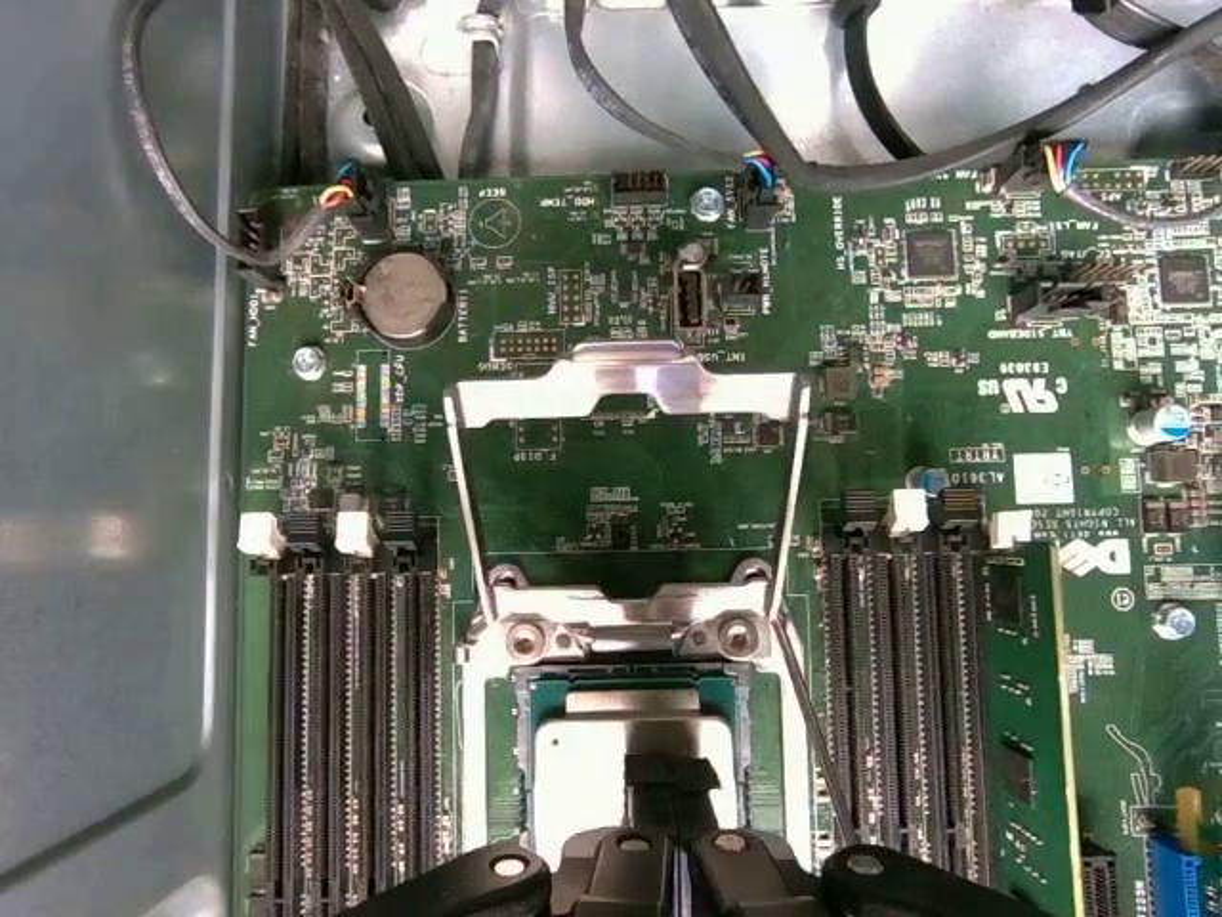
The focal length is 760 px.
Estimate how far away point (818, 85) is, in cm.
19.5
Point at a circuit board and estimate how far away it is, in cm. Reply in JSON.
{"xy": [1012, 650], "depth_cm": 15.1}
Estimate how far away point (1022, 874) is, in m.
0.15
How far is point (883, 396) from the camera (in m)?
0.17
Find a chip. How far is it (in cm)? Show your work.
Location: (927, 247)
Endpoints: (905, 255), (955, 255)
Apparent size = 955 − 905 = 50 px
Actual size ≈ 1.2 cm
Depth = focal length × actual size ÷ apparent size = 760 × 1.2 ÷ 50 = 18.2 cm
